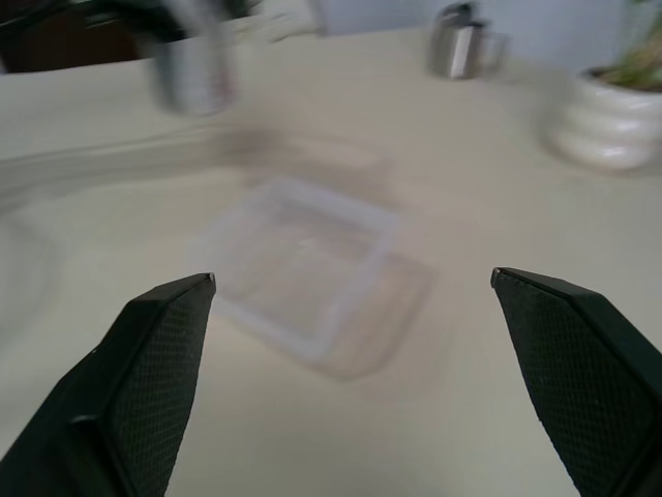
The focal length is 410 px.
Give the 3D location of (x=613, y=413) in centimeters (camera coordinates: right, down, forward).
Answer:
(4.5, 2.6, 6.1)

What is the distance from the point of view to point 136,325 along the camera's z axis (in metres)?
0.068

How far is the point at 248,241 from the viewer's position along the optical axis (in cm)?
30.4

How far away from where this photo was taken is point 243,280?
275mm

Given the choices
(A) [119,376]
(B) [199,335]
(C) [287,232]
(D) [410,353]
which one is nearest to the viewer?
(A) [119,376]

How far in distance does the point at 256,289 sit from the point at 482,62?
550mm

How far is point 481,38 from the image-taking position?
577mm

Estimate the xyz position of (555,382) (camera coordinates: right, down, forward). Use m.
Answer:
(0.045, 0.026, 0.076)

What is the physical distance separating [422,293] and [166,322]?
0.220 metres

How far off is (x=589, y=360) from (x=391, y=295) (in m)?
0.203

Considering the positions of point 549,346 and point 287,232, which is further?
point 287,232

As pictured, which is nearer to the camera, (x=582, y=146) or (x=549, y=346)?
(x=549, y=346)

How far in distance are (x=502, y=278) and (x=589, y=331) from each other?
0.032 m

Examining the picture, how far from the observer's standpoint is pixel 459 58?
1.928 feet

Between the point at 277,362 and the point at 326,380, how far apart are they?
2.9cm

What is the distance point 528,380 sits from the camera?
86 mm

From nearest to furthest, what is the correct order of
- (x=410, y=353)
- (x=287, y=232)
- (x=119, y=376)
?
(x=119, y=376), (x=410, y=353), (x=287, y=232)

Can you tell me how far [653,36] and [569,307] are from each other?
444 millimetres

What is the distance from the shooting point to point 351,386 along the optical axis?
0.711 feet

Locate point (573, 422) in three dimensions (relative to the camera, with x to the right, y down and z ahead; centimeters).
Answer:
(4.5, 3.2, 7.1)

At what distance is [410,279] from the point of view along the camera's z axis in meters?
0.280

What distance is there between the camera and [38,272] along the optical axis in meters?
0.276

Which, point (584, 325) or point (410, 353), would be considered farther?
point (410, 353)
